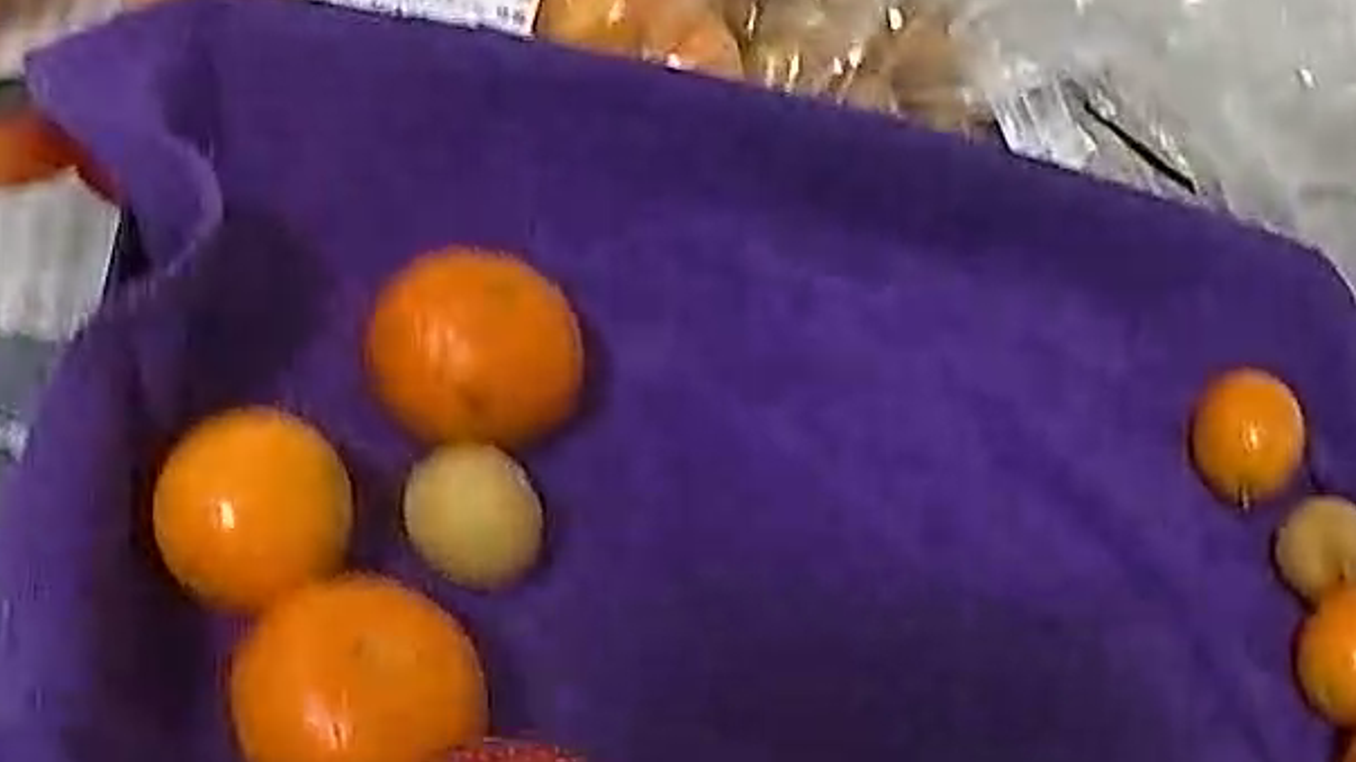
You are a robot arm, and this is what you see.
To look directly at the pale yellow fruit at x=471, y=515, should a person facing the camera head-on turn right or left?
right
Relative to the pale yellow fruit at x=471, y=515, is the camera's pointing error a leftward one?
no
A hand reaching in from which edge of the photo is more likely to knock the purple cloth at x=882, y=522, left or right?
right
